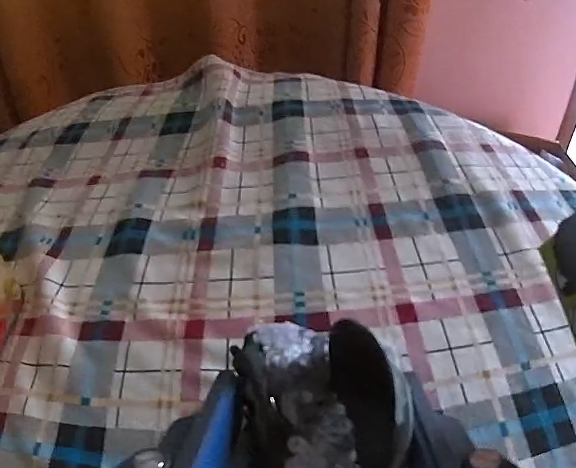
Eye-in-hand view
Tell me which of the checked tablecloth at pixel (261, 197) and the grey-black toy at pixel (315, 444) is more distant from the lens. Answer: The checked tablecloth.
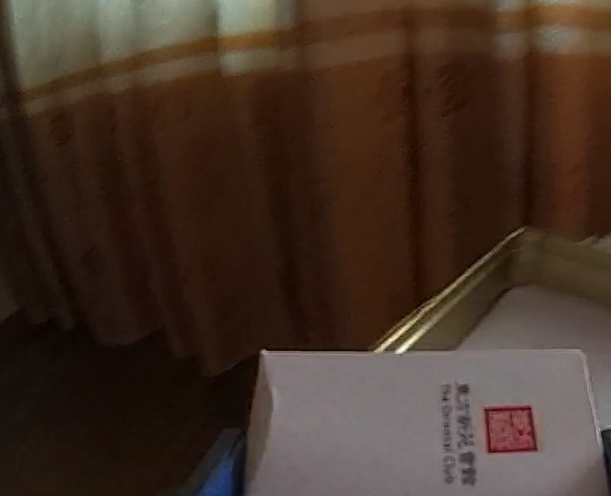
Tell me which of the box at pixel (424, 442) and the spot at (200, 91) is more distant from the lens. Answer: The spot at (200, 91).
